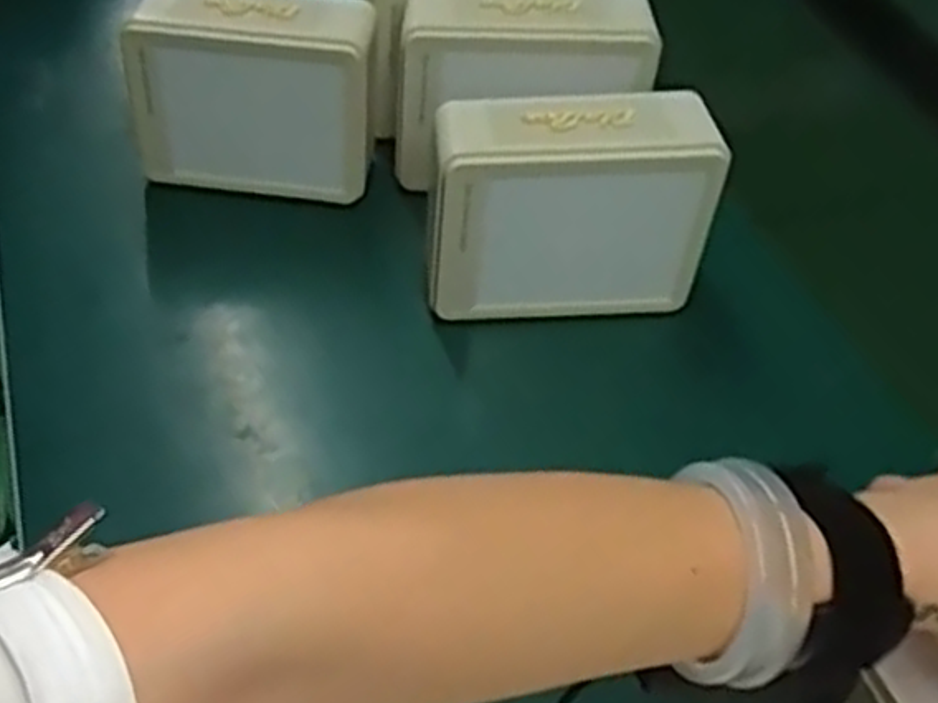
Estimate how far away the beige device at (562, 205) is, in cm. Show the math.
Opposite edges: (427, 201), (720, 201)
True size ≈ 15.3 cm
Size in pixels = 720 − 427 = 293 px
Focal length ≈ 1060 px
Distance = focal length × true size / size in pixels = 1060 × 15.3 / 293 = 55.4 cm
